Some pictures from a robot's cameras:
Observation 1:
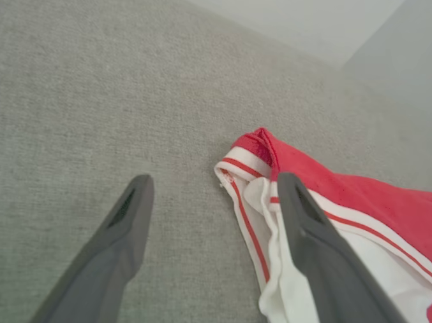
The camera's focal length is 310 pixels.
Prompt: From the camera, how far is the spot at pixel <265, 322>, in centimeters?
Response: 17.9 cm.

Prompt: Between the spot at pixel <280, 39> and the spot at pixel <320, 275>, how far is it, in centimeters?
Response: 66.0 cm.

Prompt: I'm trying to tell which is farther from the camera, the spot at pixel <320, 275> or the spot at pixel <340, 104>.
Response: The spot at pixel <340, 104>.

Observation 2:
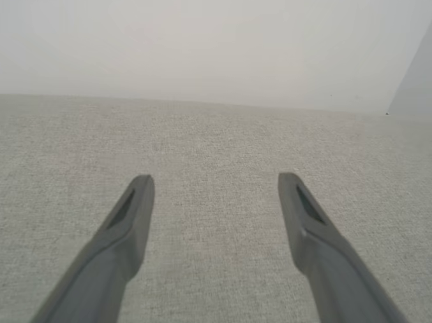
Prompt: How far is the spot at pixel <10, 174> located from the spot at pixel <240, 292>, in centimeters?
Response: 21.0 cm.

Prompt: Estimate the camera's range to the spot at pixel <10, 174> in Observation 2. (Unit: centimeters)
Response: 26.6 cm.

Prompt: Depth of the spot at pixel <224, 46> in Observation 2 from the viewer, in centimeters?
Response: 58.3 cm.

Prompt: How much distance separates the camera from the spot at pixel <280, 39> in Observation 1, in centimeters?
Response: 65.5 cm.

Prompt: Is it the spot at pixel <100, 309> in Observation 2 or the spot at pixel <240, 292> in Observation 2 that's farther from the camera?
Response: The spot at pixel <240, 292> in Observation 2.

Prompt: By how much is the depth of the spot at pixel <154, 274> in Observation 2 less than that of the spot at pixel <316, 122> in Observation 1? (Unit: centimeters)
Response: 10.2 cm.

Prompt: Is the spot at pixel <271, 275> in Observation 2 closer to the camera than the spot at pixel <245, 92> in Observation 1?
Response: Yes.

